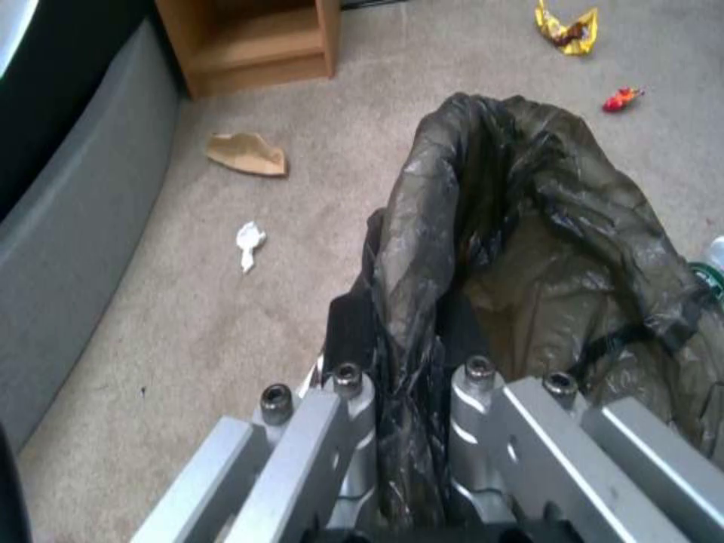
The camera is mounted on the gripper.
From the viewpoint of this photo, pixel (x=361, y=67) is 0.99 meters away.
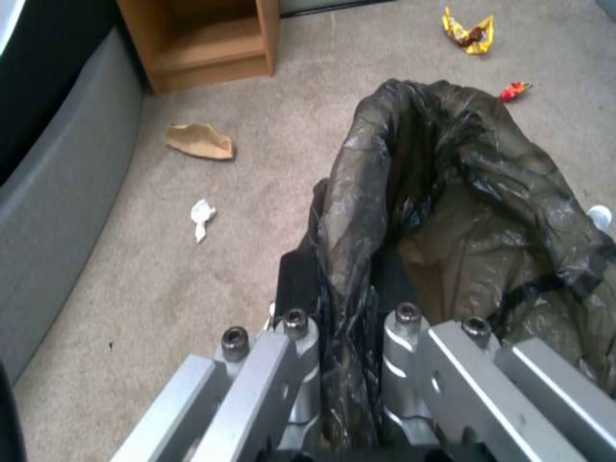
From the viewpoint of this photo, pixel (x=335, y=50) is 1.02 meters away.
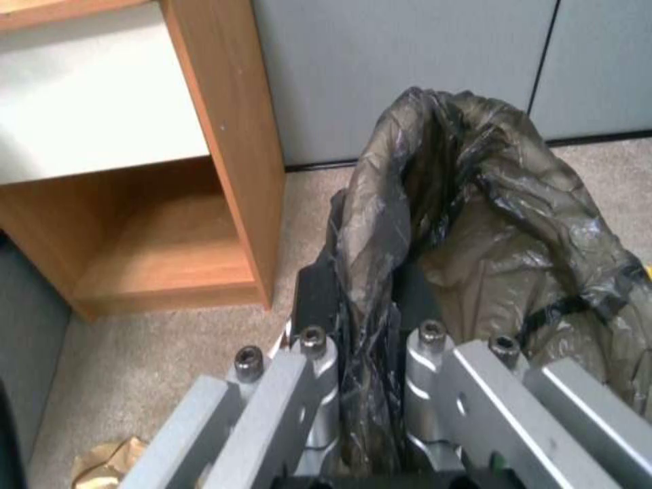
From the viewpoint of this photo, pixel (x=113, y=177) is 0.74 meters away.
